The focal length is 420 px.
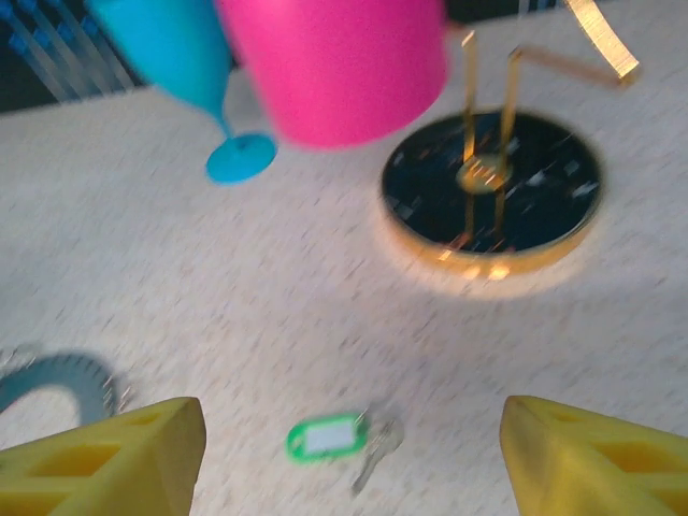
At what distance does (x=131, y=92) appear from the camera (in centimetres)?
56.8

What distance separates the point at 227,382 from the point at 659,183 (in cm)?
32.5

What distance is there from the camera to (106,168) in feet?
1.540

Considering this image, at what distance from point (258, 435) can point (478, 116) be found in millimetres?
287

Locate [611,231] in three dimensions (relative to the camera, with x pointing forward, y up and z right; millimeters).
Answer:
(275, 20, 175)

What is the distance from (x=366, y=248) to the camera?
315mm

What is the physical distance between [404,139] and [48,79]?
0.530 m

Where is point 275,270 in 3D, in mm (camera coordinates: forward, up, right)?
(323, -6, -54)

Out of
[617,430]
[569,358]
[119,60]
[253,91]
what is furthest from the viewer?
[119,60]

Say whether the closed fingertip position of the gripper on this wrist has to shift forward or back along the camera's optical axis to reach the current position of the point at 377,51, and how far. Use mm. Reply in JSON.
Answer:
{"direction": "forward", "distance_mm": 47}

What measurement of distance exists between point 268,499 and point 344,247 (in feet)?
0.567

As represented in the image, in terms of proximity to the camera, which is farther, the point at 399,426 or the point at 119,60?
the point at 119,60

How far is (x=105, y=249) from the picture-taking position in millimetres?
386

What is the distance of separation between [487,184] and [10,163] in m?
0.581

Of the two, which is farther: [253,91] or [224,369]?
[253,91]

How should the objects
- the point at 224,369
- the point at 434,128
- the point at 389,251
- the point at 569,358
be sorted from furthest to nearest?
the point at 434,128, the point at 389,251, the point at 224,369, the point at 569,358

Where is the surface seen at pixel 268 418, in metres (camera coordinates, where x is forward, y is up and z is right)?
(0.256, -0.095, -0.047)

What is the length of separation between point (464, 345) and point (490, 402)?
3.6 centimetres

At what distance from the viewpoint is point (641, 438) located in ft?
0.231

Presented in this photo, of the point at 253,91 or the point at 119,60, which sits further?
the point at 119,60

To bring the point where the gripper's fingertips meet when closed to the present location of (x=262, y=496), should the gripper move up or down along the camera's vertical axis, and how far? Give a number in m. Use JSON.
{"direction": "down", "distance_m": 0.094}

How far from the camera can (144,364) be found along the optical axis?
0.301 metres

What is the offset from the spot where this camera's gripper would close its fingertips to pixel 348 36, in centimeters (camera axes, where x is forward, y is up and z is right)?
(4.2, 10.8, 0.0)

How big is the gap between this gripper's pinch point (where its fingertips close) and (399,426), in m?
0.156

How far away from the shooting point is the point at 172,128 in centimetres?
48.6

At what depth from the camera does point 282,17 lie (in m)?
0.134

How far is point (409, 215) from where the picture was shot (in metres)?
0.297
